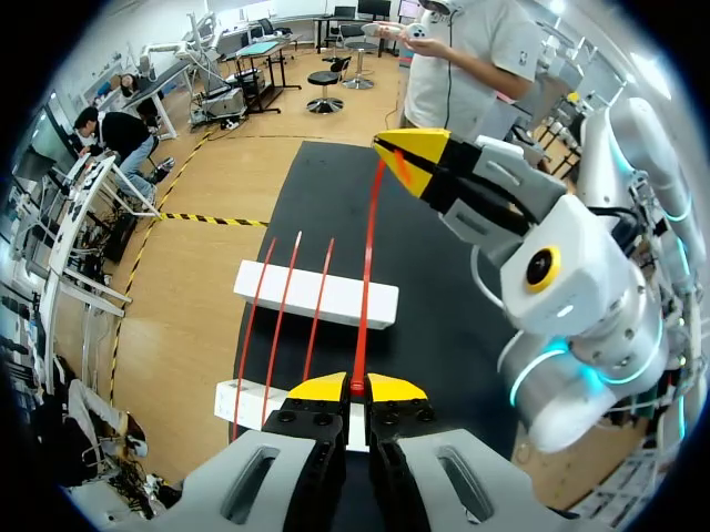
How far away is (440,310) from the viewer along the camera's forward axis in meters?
0.50

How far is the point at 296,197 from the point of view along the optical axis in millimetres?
568

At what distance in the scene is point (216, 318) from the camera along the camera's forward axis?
116.2 cm

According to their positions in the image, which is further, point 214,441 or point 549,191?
point 214,441

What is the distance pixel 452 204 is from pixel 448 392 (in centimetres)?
43.6

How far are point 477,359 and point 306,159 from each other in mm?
699

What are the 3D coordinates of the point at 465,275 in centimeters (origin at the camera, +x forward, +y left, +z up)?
(53.2, -25.5, -0.3)

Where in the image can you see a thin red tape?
[367, 261]

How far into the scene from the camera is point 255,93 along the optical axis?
175.8cm

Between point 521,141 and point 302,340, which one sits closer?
point 302,340

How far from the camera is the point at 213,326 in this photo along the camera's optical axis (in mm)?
1145

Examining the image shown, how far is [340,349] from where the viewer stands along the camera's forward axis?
454 mm

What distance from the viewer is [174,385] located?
986mm

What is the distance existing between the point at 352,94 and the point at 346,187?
2.29 metres

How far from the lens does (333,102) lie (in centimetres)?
187.5

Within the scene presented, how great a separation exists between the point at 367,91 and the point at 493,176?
9.366 feet

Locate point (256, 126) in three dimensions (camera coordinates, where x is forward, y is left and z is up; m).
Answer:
(1.754, 0.984, 1.402)

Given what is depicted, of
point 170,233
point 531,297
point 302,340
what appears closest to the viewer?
point 531,297
